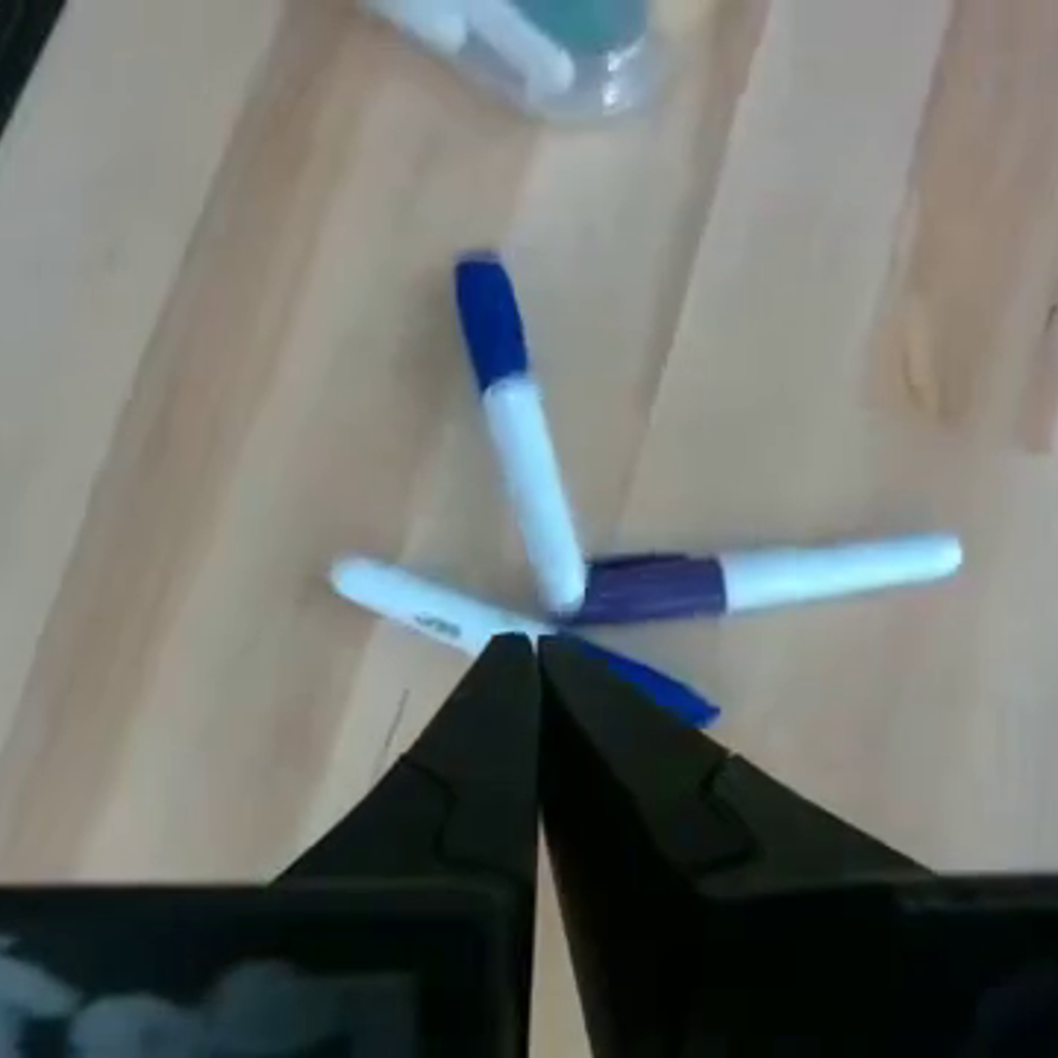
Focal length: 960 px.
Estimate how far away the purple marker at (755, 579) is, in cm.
20.8
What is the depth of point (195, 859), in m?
0.21
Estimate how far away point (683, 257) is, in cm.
23.0
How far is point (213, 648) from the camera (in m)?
0.22
